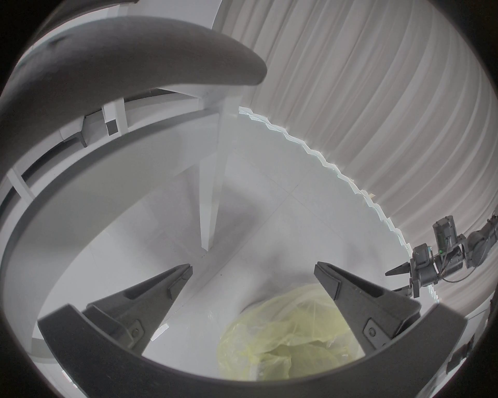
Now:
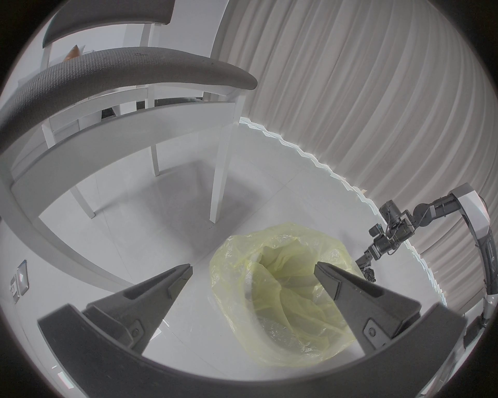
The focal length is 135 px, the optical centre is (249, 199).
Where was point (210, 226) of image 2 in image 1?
[203, 255]
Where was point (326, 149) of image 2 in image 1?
[335, 148]
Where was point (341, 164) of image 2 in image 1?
[350, 165]
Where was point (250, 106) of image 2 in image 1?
[253, 95]
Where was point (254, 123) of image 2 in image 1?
[256, 114]
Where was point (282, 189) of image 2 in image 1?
[286, 199]
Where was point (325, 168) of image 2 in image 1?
[332, 167]
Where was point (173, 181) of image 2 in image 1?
[159, 194]
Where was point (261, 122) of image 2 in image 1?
[264, 114]
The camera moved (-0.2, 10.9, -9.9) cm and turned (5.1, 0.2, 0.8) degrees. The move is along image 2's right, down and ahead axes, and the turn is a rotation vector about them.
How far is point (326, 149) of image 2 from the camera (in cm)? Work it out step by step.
Match in image 1: (335, 148)
Lens distortion: too large to triangulate
Depth: about 109.7 cm
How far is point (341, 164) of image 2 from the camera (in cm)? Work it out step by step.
Match in image 1: (350, 165)
Lens distortion: too large to triangulate
Depth: about 107.4 cm
